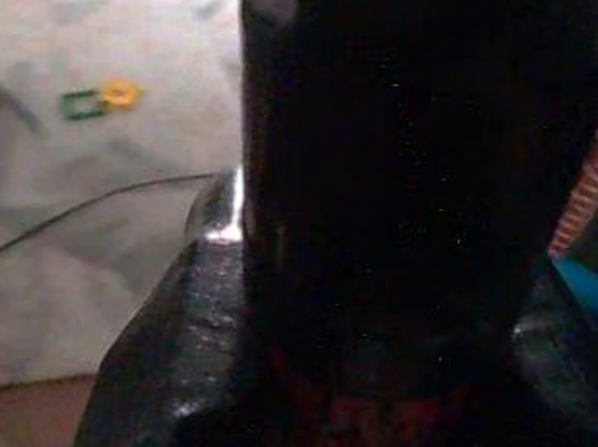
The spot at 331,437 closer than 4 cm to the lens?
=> no
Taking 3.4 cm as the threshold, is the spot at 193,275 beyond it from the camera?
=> yes
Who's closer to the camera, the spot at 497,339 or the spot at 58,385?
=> the spot at 497,339
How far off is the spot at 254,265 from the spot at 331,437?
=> 2.2 cm
